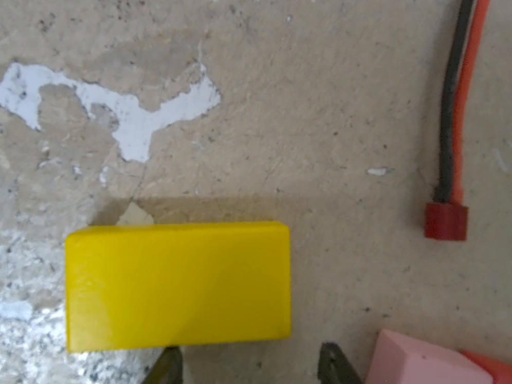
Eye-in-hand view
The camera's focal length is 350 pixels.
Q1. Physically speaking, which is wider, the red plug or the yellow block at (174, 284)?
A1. the yellow block

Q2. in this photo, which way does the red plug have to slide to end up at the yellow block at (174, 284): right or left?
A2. left

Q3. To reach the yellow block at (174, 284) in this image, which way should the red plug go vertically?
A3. down

